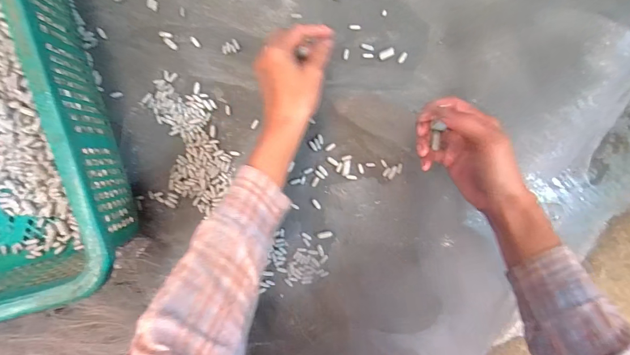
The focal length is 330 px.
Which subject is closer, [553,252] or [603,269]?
[553,252]

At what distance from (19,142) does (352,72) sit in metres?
0.38

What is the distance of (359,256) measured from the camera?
1.372 ft

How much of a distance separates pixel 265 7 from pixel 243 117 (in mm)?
133

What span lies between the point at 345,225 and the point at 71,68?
350mm

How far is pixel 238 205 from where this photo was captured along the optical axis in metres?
0.28

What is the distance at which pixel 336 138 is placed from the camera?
41.5 cm

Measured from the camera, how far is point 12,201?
39.2 centimetres

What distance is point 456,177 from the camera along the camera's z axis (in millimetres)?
345

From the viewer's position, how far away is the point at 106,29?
1.281 feet

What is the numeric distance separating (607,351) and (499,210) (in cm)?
12.5

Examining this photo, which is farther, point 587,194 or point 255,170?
point 587,194

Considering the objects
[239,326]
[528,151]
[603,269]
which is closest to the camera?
[239,326]

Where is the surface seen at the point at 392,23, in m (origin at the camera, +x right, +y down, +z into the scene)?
(0.096, -0.190, 0.407)

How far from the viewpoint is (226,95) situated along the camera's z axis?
40.7 centimetres

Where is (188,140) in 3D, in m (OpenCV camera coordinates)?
(-0.154, -0.045, 0.404)

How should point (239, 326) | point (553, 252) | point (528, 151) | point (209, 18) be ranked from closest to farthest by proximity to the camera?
point (239, 326), point (553, 252), point (528, 151), point (209, 18)

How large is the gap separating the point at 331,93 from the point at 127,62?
248mm

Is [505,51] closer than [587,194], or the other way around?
[505,51]

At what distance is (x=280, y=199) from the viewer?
11.62 inches

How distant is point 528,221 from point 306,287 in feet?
0.86

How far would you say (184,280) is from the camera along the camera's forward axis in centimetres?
24.4

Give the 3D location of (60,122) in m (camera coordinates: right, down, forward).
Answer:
(-0.215, -0.047, 0.278)
